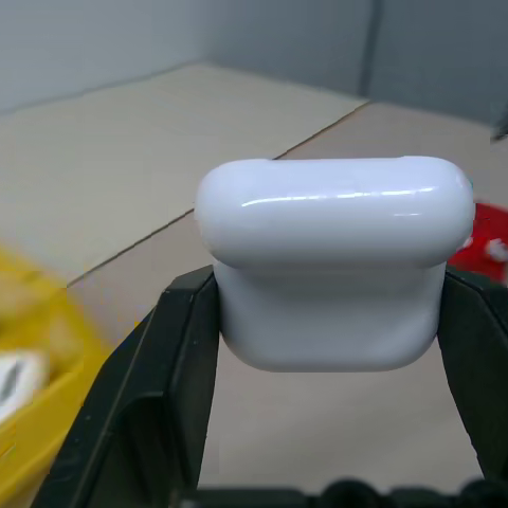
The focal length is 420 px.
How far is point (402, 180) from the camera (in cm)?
7.4
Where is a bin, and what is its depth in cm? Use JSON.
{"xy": [1, 424], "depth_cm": 16.3}
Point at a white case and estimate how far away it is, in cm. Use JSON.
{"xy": [334, 259], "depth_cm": 7.6}
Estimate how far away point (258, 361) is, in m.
0.09
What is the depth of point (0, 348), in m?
0.24
